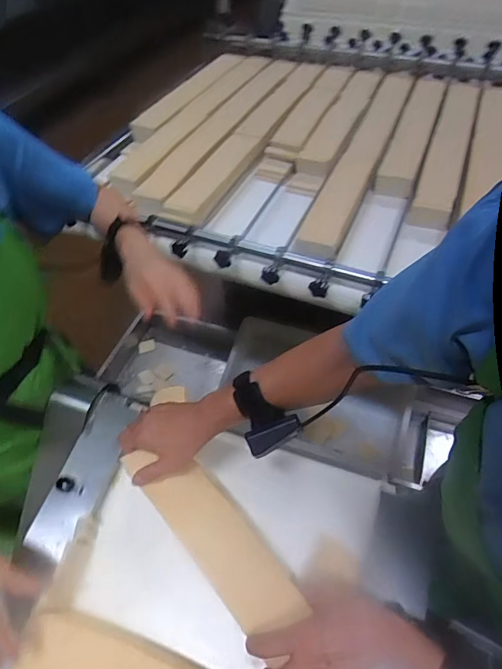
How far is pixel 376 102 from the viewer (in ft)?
3.990

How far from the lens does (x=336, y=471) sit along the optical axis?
65.1 centimetres

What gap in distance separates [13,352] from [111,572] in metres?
0.331

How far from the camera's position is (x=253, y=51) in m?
1.422

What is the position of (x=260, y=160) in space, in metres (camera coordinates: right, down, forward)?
(0.024, -0.429, 1.078)

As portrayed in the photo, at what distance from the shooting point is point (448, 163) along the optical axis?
1.007 metres

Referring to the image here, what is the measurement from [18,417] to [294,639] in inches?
19.51

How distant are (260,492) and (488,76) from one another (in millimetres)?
1422

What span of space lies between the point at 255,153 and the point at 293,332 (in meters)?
0.737

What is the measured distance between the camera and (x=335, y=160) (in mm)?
1055

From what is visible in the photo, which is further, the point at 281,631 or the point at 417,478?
the point at 417,478

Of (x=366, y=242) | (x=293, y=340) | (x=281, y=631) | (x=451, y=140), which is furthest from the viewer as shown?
(x=293, y=340)

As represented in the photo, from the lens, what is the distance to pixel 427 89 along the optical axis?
123.4cm

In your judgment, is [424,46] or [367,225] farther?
[424,46]

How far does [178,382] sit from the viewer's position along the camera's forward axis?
6.000ft

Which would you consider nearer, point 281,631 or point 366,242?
point 281,631

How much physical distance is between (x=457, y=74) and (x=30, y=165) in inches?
51.05

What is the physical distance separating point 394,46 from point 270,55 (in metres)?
0.383

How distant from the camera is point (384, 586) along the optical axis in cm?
56.2

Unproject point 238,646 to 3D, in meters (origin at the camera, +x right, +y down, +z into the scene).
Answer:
(-0.016, 0.388, 0.543)

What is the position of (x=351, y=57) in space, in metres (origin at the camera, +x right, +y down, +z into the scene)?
(0.316, -0.867, 1.367)

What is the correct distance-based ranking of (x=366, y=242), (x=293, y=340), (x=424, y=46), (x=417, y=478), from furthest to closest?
(x=293, y=340)
(x=417, y=478)
(x=424, y=46)
(x=366, y=242)

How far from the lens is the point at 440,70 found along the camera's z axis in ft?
4.269
